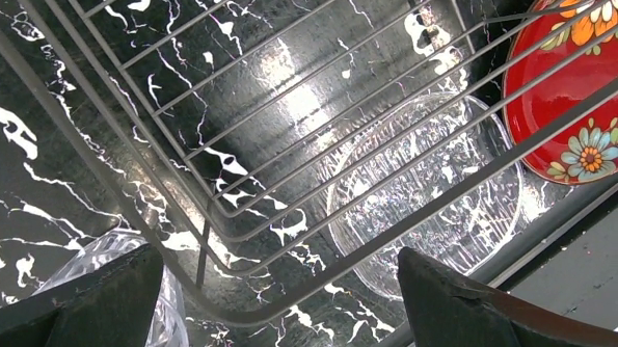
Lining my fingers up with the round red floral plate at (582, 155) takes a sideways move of 23.4 centimetres right.
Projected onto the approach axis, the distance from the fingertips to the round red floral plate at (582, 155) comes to 15.3 centimetres.
